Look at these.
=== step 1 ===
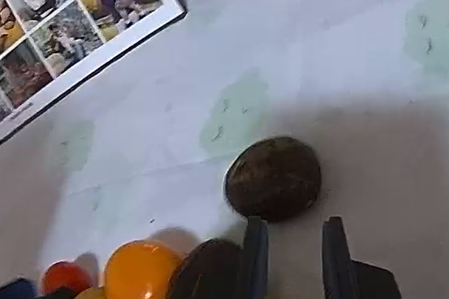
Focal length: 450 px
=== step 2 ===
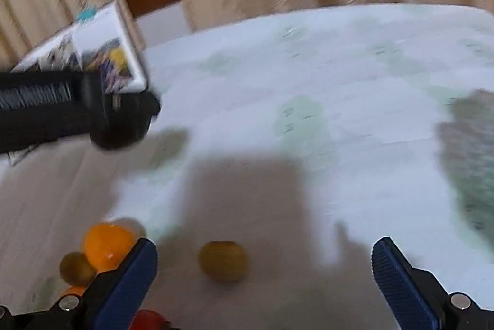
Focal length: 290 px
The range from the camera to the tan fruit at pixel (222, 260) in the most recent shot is 15.4 centimetres.
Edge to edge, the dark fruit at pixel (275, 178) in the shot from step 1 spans 4.2 centimetres.
